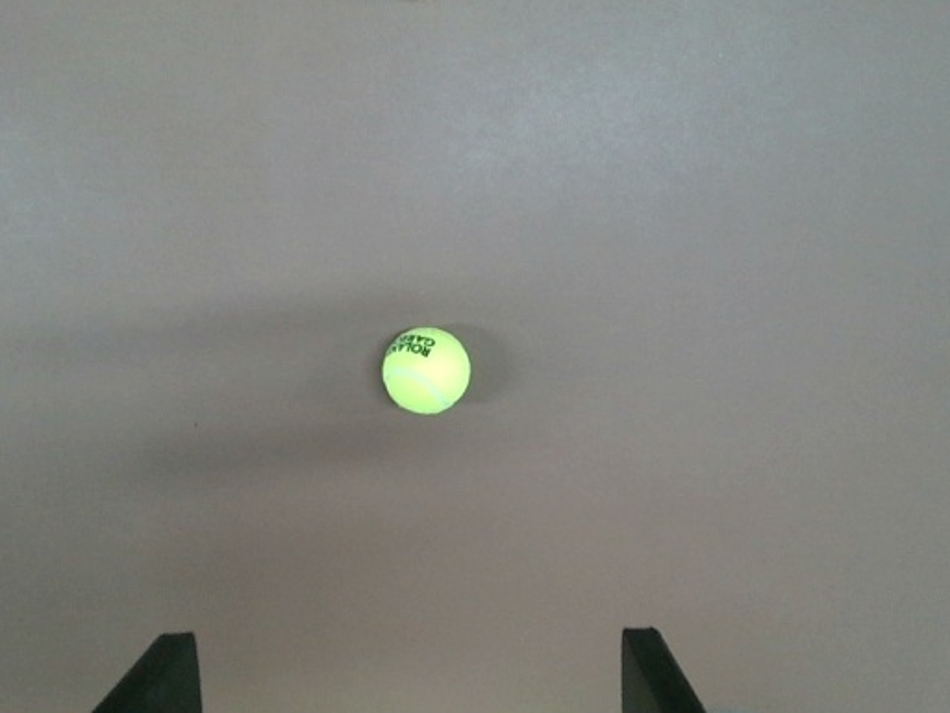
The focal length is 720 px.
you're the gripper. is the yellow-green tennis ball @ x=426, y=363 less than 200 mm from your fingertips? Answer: no
